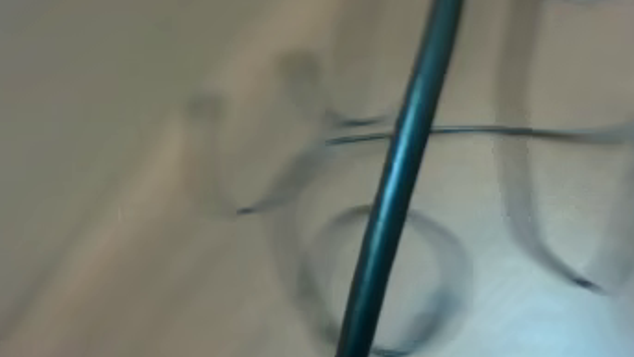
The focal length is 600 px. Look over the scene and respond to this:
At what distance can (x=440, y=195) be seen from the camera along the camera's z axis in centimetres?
49.3

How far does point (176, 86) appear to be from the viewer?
647mm

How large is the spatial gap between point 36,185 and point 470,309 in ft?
1.451

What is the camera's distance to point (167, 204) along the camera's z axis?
2.127 feet

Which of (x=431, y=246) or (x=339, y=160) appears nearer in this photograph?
(x=431, y=246)

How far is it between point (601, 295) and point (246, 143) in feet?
1.199

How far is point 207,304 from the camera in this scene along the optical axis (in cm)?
57.4

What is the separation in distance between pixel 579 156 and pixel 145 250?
438 millimetres

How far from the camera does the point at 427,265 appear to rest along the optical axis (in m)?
0.478

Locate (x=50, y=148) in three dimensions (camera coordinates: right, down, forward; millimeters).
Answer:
(-260, -29, 604)

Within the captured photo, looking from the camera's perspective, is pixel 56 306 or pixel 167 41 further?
pixel 56 306

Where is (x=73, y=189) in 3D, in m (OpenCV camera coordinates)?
(-0.255, 0.012, 0.644)

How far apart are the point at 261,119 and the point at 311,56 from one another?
82mm

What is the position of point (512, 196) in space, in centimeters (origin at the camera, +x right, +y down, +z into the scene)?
(15.4, 1.5, 46.2)

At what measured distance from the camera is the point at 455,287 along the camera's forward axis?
18.08 inches

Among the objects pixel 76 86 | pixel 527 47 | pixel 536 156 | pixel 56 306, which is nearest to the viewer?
pixel 536 156

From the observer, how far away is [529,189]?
458 millimetres

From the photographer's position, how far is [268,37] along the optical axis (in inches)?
26.03

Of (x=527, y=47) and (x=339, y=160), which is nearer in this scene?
(x=527, y=47)

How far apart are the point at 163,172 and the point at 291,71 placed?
181 mm

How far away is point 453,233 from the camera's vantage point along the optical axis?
476 mm

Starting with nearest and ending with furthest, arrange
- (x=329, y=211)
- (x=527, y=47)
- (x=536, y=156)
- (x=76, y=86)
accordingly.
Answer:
(x=536, y=156), (x=527, y=47), (x=329, y=211), (x=76, y=86)

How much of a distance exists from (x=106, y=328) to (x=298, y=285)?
0.764 ft
